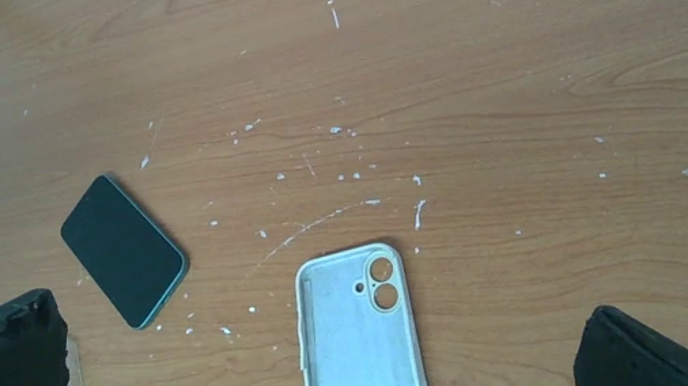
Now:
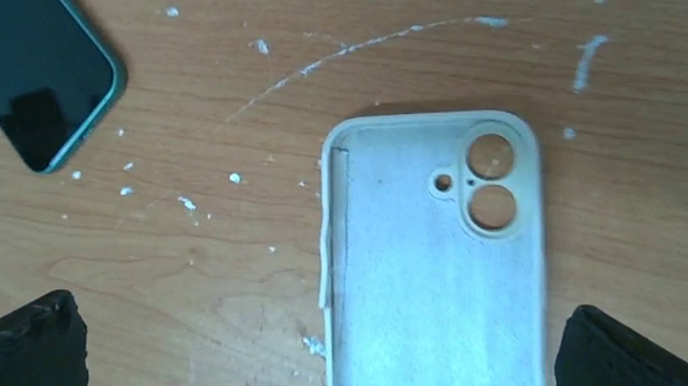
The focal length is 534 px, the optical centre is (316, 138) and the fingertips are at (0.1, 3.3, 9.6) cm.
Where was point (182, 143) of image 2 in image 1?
[221, 295]
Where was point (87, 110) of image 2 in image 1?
[166, 286]
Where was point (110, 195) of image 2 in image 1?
[179, 335]
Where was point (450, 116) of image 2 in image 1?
[357, 250]
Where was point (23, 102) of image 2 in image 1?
[128, 288]
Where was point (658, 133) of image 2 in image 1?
[456, 242]
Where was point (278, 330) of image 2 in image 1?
out of view
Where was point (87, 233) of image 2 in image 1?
[165, 363]
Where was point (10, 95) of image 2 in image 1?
[121, 285]
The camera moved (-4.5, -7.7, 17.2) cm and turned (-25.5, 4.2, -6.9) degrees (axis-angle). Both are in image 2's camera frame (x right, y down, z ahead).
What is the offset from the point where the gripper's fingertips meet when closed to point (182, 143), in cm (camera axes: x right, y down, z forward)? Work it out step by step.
Same point in image 1: (221, 295)
Lens distortion: small
Corrected for the turn = (221, 295) rotated by (25.5, -4.2, 6.9) degrees = (179, 38)
Shift in y = 38 - 143 = -105 px
Pixels from centre = 38 - 138 = -100 px
Depth = (focal length * move down - pixels from centre * move ahead) / shift = (534 * (-7.7) - (-100) * 17.2) / (-105) = (-4111.8 - (-1720)) / (-105) = -2391.8 / (-105) = 22.8 cm
Right of the camera = (x - centre x) * depth / focal length = (182 - 316) * 22.8 / 534 = -5.7 cm
Down from the camera = (y - centre y) * depth / focal length = (143 - 138) * 22.8 / 534 = 0.2 cm
Offset = (right, down, depth) - fingertips = (-5.7, 0.2, 22.8) - (0.1, 3.3, 9.6) = (-5.8, -3.1, 13.2) cm
If I closed now, would that point be between the fingertips? no
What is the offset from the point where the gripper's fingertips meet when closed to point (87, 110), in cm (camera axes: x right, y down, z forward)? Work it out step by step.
Same point in image 1: (166, 286)
Lens distortion: small
Corrected for the turn = (166, 286) rotated by (25.5, -4.2, 6.9) degrees = (122, 23)
Shift in y = 23 - 110 = -87 px
Pixels from centre = 23 - 138 = -115 px
Depth = (focal length * move down - pixels from centre * move ahead) / shift = (534 * (-7.7) - (-115) * 17.2) / (-87) = (-4111.8 - (-1978)) / (-87) = -2133.8 / (-87) = 24.5 cm
Right of the camera = (x - centre x) * depth / focal length = (87 - 316) * 24.5 / 534 = -10.5 cm
Down from the camera = (y - centre y) * depth / focal length = (110 - 138) * 24.5 / 534 = -1.3 cm
Offset = (right, down, depth) - fingertips = (-10.5, -1.3, 24.5) - (0.1, 3.3, 9.6) = (-10.6, -4.6, 14.9) cm
If I closed now, would that point be between the fingertips? no
